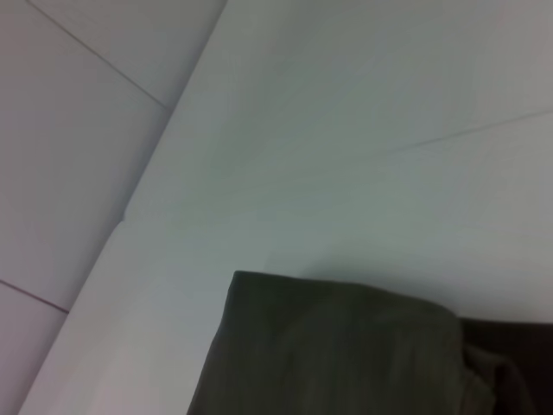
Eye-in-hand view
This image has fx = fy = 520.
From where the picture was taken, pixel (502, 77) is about 388 mm away.
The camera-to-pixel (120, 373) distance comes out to 568 mm.
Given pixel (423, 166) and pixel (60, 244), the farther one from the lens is pixel (60, 244).
